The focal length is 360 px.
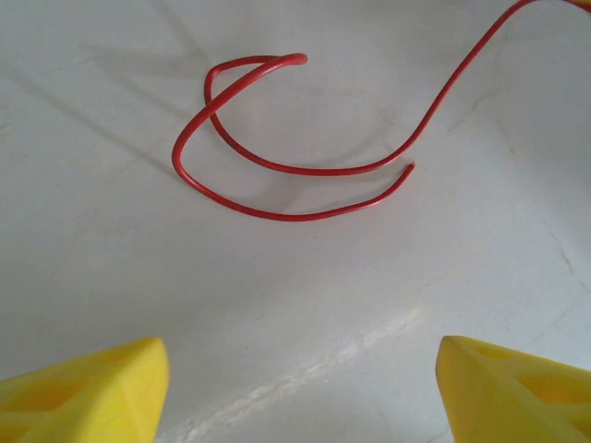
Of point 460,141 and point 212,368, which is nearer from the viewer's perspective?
point 212,368

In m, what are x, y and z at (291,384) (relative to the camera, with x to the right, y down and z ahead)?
(-0.002, 0.074, 0.165)

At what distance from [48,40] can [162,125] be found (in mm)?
54

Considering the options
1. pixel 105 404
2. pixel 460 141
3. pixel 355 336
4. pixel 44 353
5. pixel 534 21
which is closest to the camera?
pixel 105 404

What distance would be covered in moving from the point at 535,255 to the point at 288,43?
180 millimetres

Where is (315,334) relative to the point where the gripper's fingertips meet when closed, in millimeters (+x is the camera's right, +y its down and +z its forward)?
(7, 18, 76)

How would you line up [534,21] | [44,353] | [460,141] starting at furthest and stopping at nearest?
[534,21] → [460,141] → [44,353]

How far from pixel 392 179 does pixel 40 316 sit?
6.55 inches

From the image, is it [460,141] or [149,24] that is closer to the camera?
[149,24]

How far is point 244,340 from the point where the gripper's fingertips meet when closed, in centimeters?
7.3

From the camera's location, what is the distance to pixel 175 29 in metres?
0.160

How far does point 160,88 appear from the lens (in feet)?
0.515

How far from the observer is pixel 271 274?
0.165 m

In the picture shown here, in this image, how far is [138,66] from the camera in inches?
6.11

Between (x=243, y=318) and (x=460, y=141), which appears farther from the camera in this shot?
(x=460, y=141)

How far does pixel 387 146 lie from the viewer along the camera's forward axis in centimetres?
18.6

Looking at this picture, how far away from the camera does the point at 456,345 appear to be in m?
0.084

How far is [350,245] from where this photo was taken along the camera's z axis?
0.580ft

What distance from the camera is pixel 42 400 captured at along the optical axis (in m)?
0.070

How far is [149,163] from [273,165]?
54 mm

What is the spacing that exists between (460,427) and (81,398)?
8.0 centimetres

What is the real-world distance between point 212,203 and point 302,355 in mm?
81

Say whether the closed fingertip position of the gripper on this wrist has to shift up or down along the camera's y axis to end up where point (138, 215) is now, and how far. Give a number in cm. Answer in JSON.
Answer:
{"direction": "up", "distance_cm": 3.7}

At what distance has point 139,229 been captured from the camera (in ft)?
0.497

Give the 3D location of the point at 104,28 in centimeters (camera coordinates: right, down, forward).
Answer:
(-8.1, -8.2, 15.2)

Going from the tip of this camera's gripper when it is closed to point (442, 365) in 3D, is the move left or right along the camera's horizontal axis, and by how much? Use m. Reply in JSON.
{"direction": "right", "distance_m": 0.035}

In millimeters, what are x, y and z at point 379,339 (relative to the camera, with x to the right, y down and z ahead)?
(41, 58, 178)
